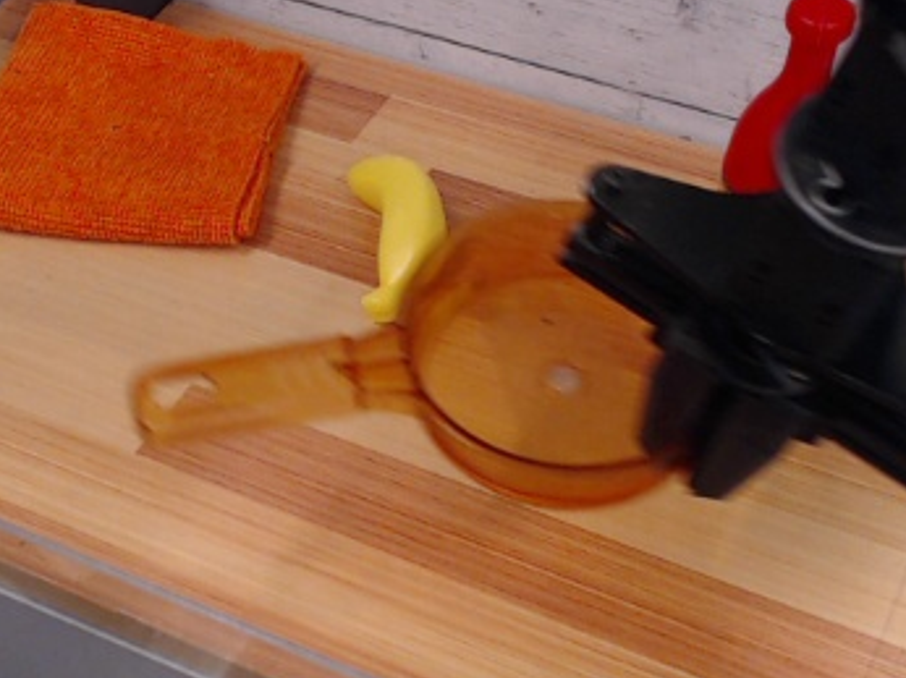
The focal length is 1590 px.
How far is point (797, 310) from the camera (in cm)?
32.9
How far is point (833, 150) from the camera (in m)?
0.30
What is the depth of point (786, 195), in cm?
30.1
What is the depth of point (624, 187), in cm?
35.2
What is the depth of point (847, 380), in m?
0.34
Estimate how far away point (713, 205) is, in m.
0.35
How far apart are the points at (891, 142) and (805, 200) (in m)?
0.02
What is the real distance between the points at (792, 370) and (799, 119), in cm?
6.8
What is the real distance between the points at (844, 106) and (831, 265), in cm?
3.6
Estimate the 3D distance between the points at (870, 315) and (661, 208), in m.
0.05
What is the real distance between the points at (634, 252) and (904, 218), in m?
0.08
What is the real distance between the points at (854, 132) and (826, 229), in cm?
1.8
